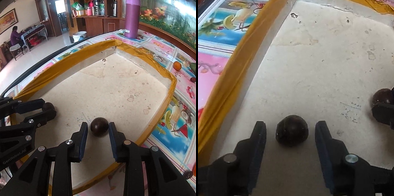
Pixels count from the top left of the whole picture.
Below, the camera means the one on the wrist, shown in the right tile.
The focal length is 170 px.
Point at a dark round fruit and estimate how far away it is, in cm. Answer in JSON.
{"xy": [291, 134], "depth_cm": 11.9}
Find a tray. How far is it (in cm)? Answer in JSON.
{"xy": [248, 68], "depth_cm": 15.3}
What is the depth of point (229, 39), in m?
0.208
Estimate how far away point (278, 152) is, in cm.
12.8
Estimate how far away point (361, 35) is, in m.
0.224
